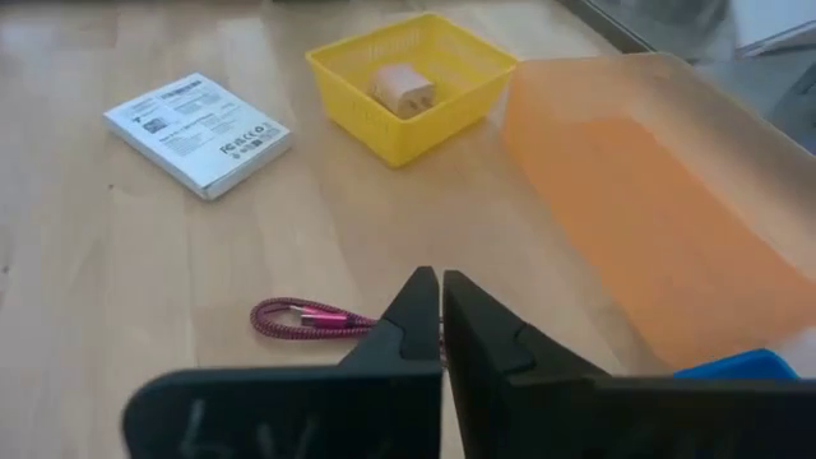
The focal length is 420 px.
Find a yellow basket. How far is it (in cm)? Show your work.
Position in the image: (468, 68)
Edges: (330, 118), (505, 52)
Apparent size = √((505 − 330)² + (118 − 52)²) = 187 px
Actual size ≈ 16.4 cm
Distance = focal length × actual size ÷ apparent size = 420 × 16.4 ÷ 187 = 36.8 cm
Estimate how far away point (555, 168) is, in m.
0.313
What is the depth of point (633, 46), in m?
0.518
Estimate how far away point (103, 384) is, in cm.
20.4
